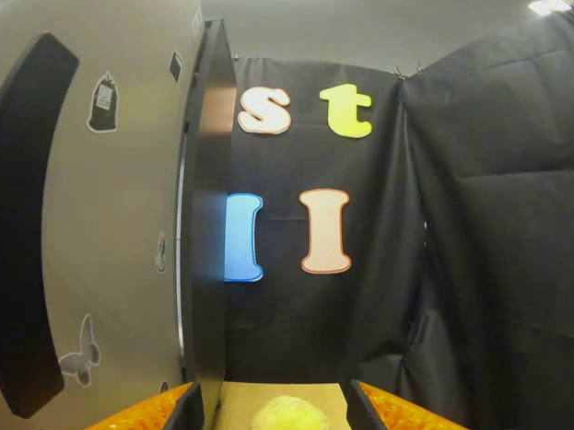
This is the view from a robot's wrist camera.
[request] Camera distance of the surface at <163, 297> (cm)?
[reply] Approximately 28.0 centimeters
[request] i need the depth for the surface at <401, 199>
Measure in cm.
[reply] Approximately 90.5 centimeters
[request] Find the depth of the yellow soft ball @ <290, 426>. Measure in cm.
[reply] Approximately 38.0 centimeters
[request] Checking: how far is the surface at <134, 290> from my camera right now (cm)?
[reply] Approximately 21.4 centimeters
[request] From this vantage point, how far off is the surface at <120, 117> (cm)?
[reply] Approximately 18.1 centimeters
[request] How far does the camera sit from the surface at <263, 85> (cm)?
[reply] Approximately 92.2 centimeters
[request] Tell me the distance from the camera to the surface at <448, 84>. Measure in cm.
[reply] Approximately 72.4 centimeters
[request] the depth at the surface at <203, 160> (cm)?
[reply] Approximately 37.8 centimeters
